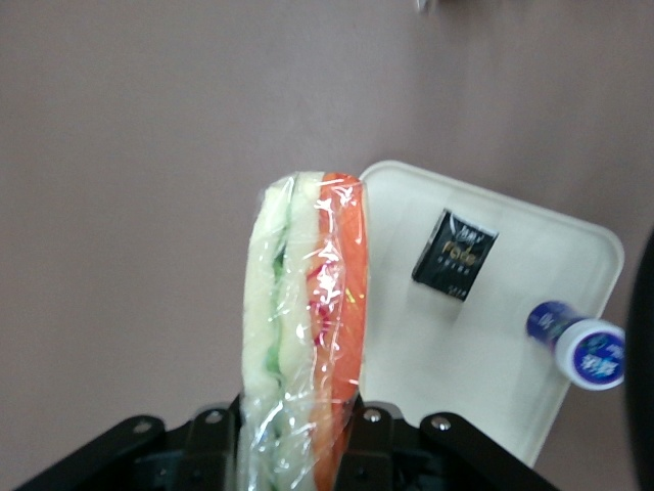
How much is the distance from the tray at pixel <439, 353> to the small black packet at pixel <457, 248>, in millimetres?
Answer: 117 mm
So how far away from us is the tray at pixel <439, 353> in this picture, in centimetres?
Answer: 40.2 cm
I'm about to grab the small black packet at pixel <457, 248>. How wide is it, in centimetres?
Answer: 5.3 cm
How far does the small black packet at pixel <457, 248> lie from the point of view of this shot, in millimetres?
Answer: 358 mm
